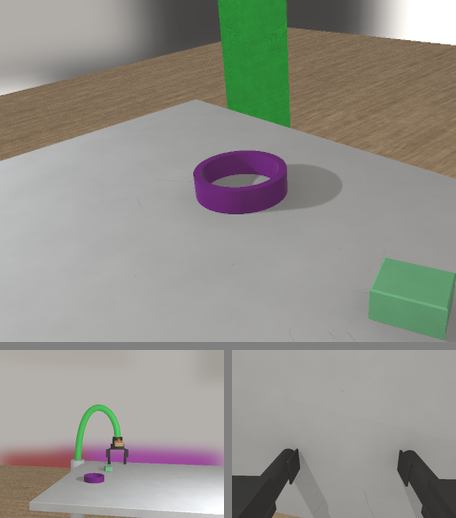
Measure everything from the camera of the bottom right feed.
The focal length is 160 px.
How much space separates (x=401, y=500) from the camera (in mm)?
156

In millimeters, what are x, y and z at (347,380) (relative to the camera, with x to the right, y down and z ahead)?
(3, -40, 119)

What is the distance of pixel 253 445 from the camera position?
0.461ft

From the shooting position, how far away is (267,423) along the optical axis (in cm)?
13.3

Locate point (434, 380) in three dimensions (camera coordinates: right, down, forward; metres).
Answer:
(0.065, -0.039, 0.117)

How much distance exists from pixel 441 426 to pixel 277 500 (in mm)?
164

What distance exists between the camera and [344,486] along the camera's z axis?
0.501ft

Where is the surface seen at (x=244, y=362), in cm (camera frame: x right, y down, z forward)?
(-7.2, -5.2, 11.7)

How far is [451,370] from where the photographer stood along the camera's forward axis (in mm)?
114

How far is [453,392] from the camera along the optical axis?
0.120 meters

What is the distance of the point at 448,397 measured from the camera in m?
0.121

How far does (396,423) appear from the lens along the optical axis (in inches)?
5.09

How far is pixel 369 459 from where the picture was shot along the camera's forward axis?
142 mm
